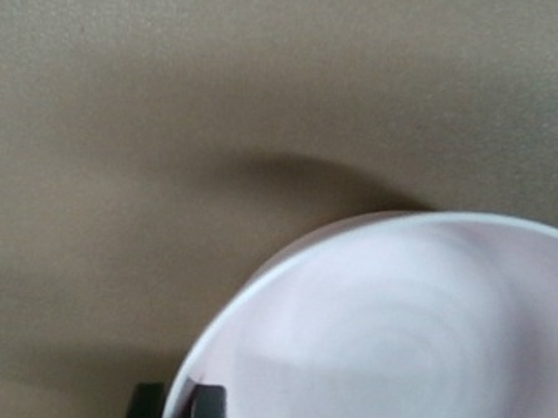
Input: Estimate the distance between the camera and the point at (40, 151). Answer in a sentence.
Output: I'd say 16.3 cm.
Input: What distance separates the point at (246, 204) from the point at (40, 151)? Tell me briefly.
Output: Close to 5.6 cm.
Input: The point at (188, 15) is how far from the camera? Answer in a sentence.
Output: It's about 15.7 cm away.
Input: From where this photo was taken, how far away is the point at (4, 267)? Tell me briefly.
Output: Roughly 17.0 cm.
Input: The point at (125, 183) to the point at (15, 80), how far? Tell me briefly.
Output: 3.8 cm or so.
